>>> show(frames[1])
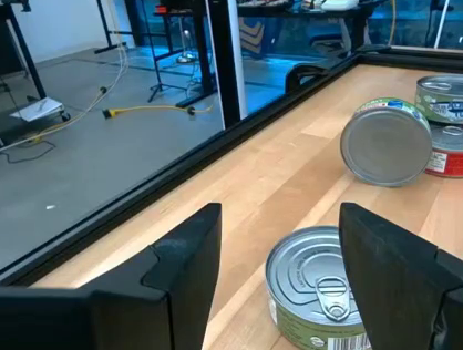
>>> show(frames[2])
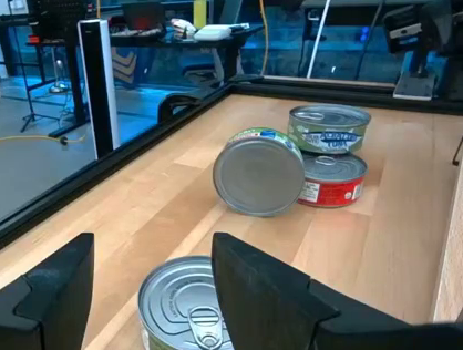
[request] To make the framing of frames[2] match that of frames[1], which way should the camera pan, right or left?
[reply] left
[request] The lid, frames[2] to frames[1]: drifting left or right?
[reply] right
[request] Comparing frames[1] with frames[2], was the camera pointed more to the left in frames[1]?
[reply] yes
